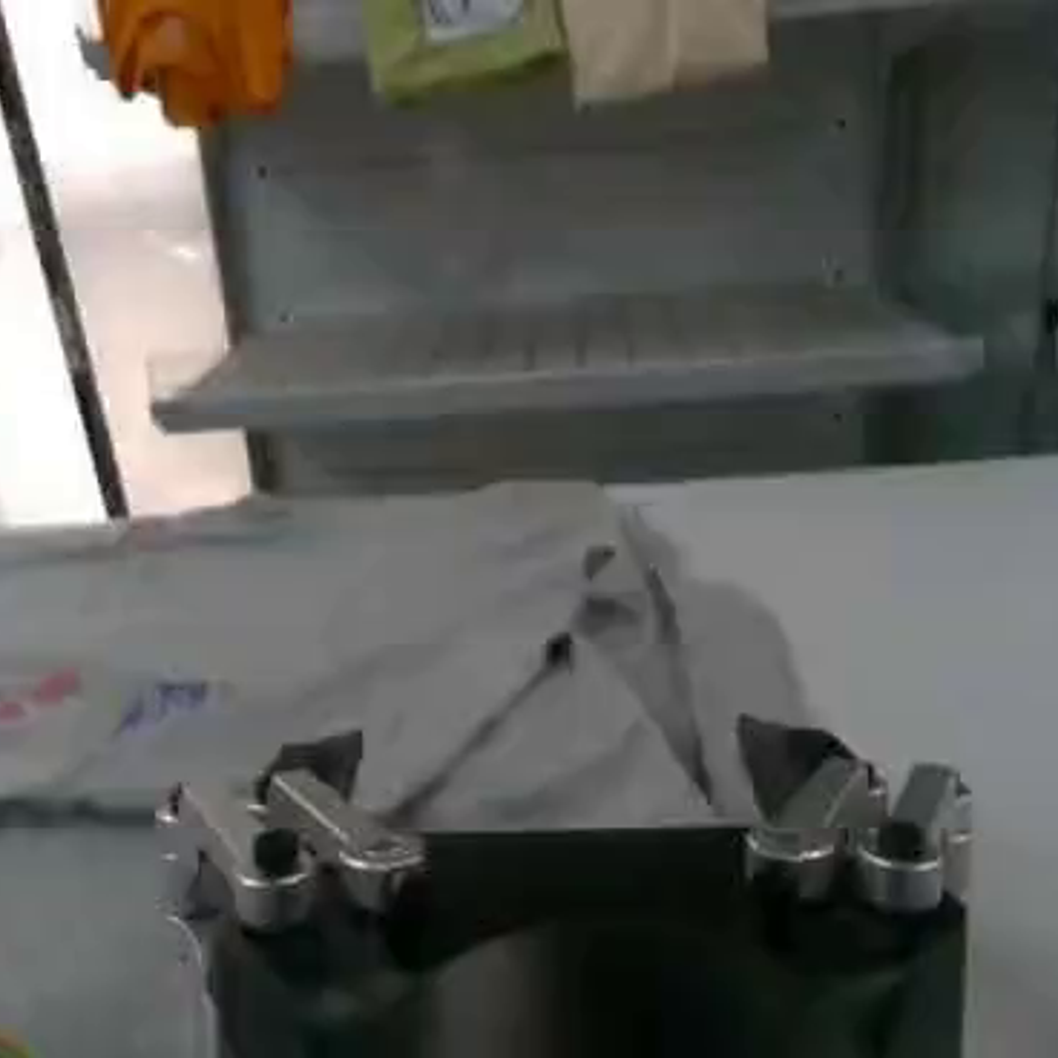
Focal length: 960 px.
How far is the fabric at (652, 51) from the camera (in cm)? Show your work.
Actual size ≈ 18.5 cm
Opposite edges: (570, 51), (766, 51)
Size in the image = 766 − 570 = 196 px
Depth = focal length × actual size / size in the image = 960 × 18.5 / 196 = 90.6 cm
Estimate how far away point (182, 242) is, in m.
1.55
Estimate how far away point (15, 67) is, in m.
0.85
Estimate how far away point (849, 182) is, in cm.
127.6
